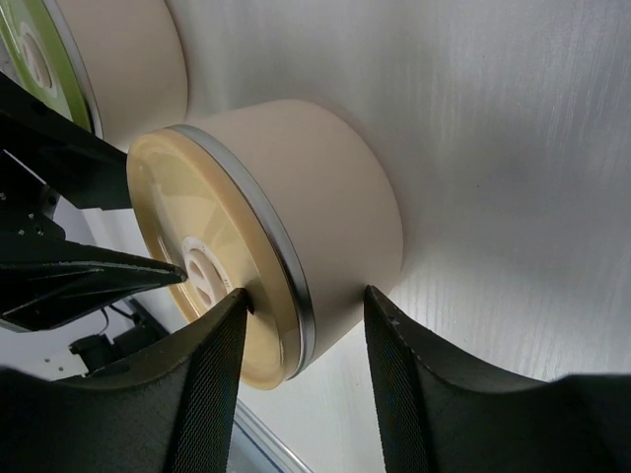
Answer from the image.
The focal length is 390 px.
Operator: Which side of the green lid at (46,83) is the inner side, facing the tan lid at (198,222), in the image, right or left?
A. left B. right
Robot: B
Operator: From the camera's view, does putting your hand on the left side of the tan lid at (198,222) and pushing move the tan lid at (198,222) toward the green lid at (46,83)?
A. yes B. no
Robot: B
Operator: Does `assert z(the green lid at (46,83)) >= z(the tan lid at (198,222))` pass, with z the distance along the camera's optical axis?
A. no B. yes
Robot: B
